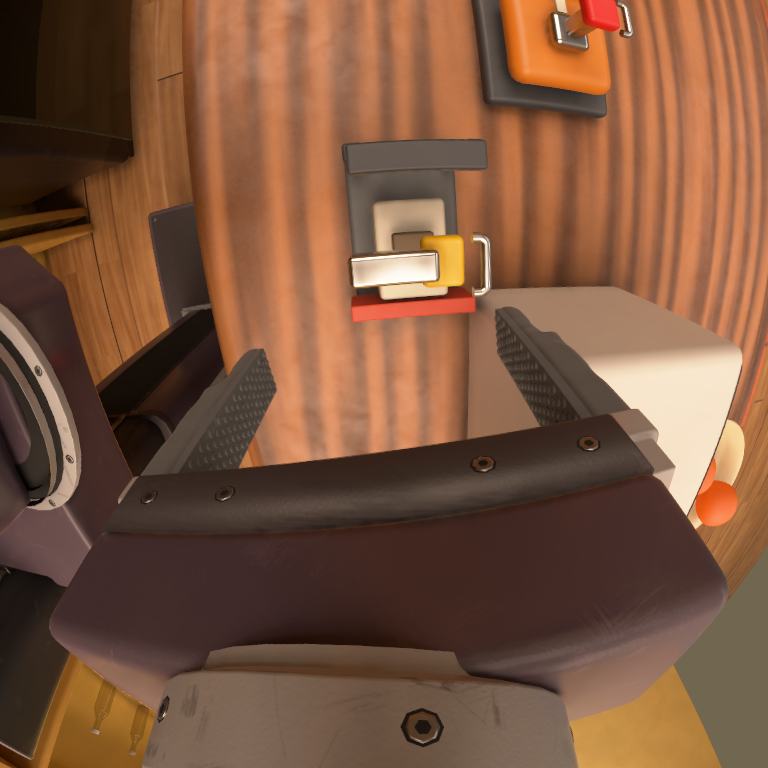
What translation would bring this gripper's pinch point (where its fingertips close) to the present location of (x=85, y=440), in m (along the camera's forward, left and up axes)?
(0.028, 0.202, -0.054)

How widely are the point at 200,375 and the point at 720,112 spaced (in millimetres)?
968

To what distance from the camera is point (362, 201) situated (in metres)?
0.392

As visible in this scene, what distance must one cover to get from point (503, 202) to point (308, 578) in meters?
0.459

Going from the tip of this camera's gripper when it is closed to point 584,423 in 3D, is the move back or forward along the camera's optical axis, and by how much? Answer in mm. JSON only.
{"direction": "back", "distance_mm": 113}

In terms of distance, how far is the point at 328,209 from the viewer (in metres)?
0.407

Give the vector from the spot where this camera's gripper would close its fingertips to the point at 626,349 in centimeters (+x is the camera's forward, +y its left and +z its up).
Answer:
(7.3, -18.5, 1.0)

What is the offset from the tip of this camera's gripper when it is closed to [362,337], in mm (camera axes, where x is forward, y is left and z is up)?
(291, 25, 41)

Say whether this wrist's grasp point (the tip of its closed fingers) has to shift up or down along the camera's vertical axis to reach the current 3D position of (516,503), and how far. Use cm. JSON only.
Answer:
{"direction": "down", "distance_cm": 3.5}

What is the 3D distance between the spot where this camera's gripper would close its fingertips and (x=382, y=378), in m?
0.316

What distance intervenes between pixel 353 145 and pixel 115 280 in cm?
140.5

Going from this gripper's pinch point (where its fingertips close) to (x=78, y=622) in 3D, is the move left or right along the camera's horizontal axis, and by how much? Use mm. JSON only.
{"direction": "left", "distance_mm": 50}

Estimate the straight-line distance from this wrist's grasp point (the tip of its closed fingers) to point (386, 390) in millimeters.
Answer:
325

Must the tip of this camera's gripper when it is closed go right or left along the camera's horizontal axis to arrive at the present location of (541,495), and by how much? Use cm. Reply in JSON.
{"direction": "right", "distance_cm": 2.7}

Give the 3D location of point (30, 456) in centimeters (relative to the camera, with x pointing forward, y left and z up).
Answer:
(16.4, 20.9, -4.3)

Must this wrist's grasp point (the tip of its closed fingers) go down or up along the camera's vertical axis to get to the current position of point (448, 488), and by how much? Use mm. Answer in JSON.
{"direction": "down", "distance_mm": 33}

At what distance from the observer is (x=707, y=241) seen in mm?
434

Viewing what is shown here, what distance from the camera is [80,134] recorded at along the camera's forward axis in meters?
0.721

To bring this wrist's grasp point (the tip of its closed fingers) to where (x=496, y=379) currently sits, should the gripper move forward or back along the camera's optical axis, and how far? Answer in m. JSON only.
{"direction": "forward", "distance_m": 0.192}

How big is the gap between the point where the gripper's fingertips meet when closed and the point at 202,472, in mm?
117
